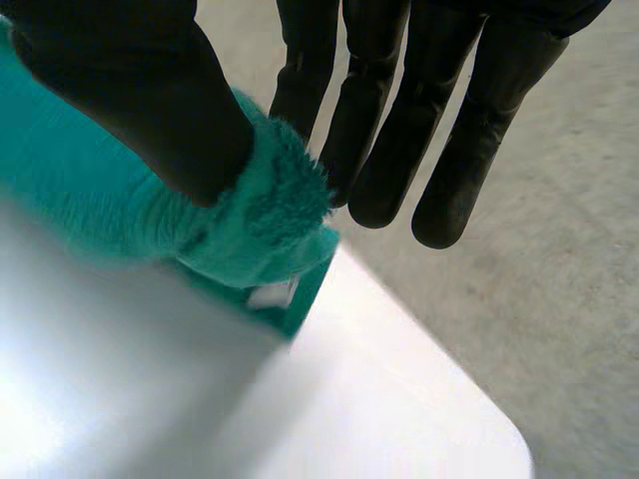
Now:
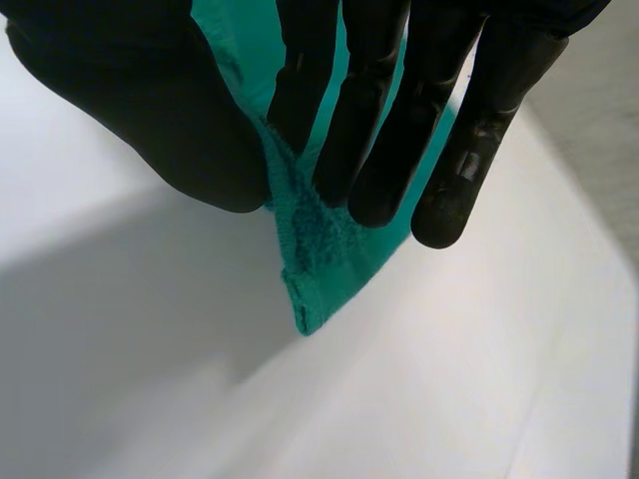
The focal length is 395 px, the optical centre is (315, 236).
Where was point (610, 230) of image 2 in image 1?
[493, 390]
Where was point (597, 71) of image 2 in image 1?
[440, 255]
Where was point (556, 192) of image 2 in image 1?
[435, 364]
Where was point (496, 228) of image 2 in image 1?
[371, 432]
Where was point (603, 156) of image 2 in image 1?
[467, 324]
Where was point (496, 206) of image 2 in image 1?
[370, 405]
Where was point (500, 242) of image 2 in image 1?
[376, 449]
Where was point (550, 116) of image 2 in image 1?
[415, 292]
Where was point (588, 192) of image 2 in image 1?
[465, 356]
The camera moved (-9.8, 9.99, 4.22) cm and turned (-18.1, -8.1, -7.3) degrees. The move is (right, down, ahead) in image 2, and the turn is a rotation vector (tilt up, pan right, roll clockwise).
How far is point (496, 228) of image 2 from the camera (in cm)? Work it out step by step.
Match in image 1: (371, 432)
Lens distortion: small
Without the rotation = (371, 432) rotated by (18.1, 8.1, 7.3) degrees = (405, 305)
Shift in x = 405 - 496 = -91 px
Pixels from centre = 405 - 315 = 90 px
Depth = (focal length * move right - pixels from centre * move ahead) / shift = (395 * (-9.8) - 90 * 4.22) / (-91) = (-3871 - 379.8) / (-91) = -4250.8 / (-91) = 46.7 cm
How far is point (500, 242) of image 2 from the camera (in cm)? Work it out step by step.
Match in image 1: (376, 449)
Lens distortion: small
Without the rotation = (376, 449) rotated by (18.1, 8.1, 7.3) degrees = (407, 319)
Shift in x = 407 - 500 = -93 px
Pixels from centre = 407 - 315 = 92 px
Depth = (focal length * move right - pixels from centre * move ahead) / shift = (395 * (-9.8) - 92 * 4.22) / (-93) = (-3871 - 388.24) / (-93) = -4259.24 / (-93) = 45.8 cm
